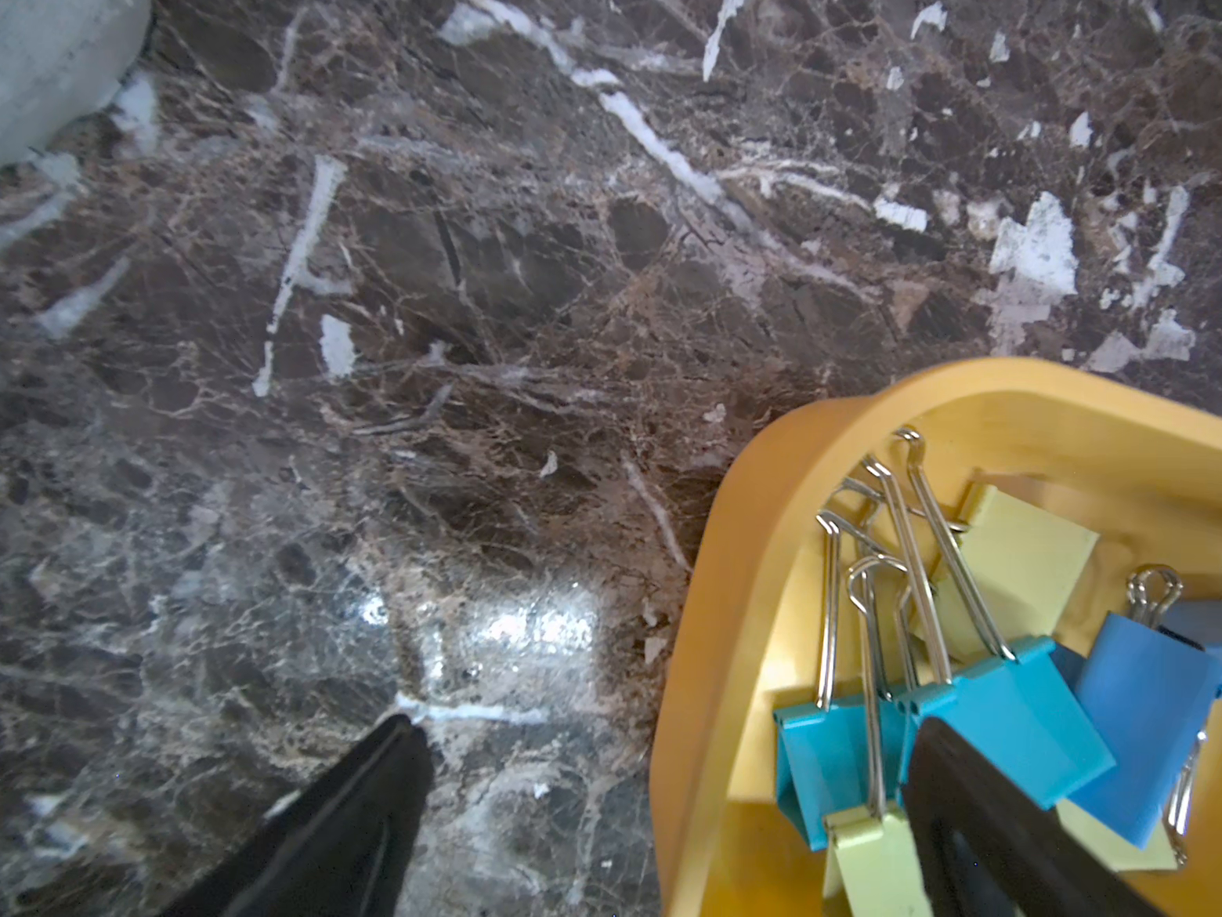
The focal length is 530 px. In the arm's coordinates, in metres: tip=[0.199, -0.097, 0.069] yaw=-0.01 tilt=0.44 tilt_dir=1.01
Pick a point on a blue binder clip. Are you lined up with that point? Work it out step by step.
Blue binder clip: pixel (1147, 686)
Spot straight below the gripper: (667, 742)
Offset right in the image ≈ 0.133 m
Offset up in the image ≈ -0.015 m (measured in the arm's xy plane; from this camera angle, the point appears above the landing spot)
Image right, in the arm's axes = (cos(yaw), sin(yaw)) = (cos(-0.01), sin(-0.01)) = (1.000, -0.010)
Image up, in the arm's axes = (-sin(yaw), cos(yaw)) = (0.010, 1.000)
Move = offset right × image right + offset up × image up = 0.133 × (1.000, -0.010) + (-0.015) × (0.010, 1.000) = (0.133, -0.016) m
New position = tip + move = (0.199, -0.097) + (0.133, -0.016) = (0.332, -0.113) m
Length of the move = √(0.133² + (-0.016)²) = 0.134 m
Lined up (within 0.02 m)? 0.134 ≥ 0.02, so no
